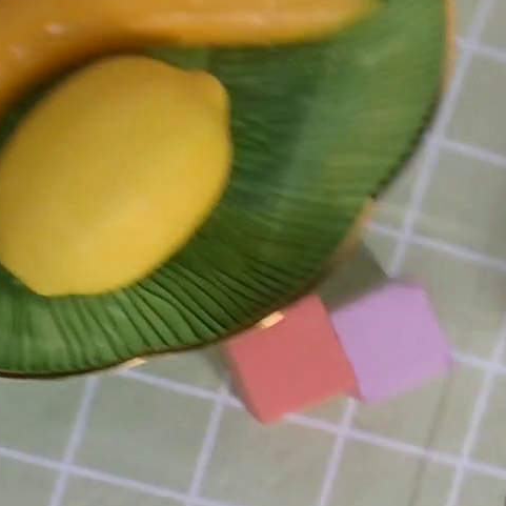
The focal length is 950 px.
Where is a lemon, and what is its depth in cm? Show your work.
Pixel: (110, 169)
Edge pixels: (19, 280), (198, 70)
Span in pixels = sqrt((198 - 19)^2 + (280 - 70)^2) = 276 px
Real span: about 8.6 cm
Depth = focal length * real span / span in pixels = 950 * 8.6 / 276 = 29.6 cm
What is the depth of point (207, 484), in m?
0.350
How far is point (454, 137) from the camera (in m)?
0.358
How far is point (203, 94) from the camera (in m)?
0.296
